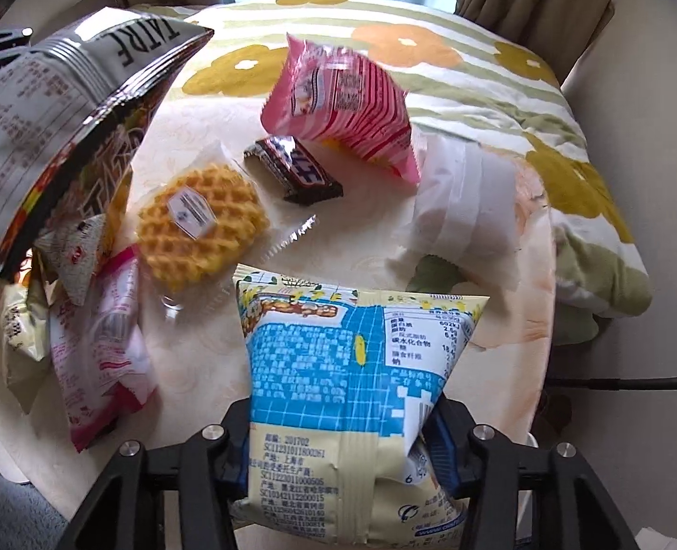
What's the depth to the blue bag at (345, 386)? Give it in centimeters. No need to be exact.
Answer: 8 cm
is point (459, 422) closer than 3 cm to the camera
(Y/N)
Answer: N
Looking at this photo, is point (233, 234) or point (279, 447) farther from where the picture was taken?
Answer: point (233, 234)
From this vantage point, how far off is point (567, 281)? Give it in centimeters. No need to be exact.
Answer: 32 cm
